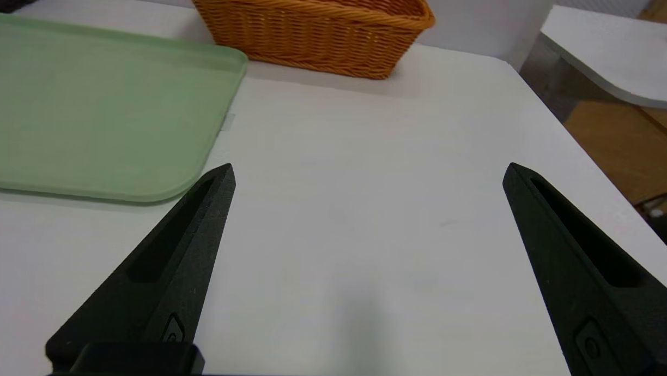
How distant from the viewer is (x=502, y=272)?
25.7cm

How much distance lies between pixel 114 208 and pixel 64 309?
76mm

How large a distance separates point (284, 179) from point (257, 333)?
0.13m

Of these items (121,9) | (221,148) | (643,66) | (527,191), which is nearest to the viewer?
(527,191)

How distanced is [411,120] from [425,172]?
8.9 centimetres

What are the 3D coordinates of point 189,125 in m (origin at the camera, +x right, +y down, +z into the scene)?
(-0.133, -0.057, 0.326)

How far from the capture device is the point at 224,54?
1.411 feet

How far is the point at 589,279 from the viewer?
0.243 ft

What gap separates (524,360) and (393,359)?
0.08m

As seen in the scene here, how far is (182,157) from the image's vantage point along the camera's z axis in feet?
0.96

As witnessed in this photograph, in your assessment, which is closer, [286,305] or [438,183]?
[286,305]

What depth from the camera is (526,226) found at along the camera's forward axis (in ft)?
0.34

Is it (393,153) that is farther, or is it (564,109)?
(564,109)

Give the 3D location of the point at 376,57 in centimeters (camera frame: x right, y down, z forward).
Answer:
(5.3, -15.9, 42.9)

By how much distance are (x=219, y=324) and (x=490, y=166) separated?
0.949 feet

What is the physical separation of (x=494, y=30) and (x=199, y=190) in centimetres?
60.9

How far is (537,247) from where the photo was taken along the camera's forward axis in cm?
9.6

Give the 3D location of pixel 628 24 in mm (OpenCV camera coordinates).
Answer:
(787, -435, 928)

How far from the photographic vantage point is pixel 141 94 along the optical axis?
352mm

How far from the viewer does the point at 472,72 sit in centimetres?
52.7

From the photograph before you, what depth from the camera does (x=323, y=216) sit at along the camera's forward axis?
272 mm

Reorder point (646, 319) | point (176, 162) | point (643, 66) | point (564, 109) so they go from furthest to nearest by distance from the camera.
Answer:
point (564, 109), point (643, 66), point (176, 162), point (646, 319)

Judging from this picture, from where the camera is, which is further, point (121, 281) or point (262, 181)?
point (262, 181)
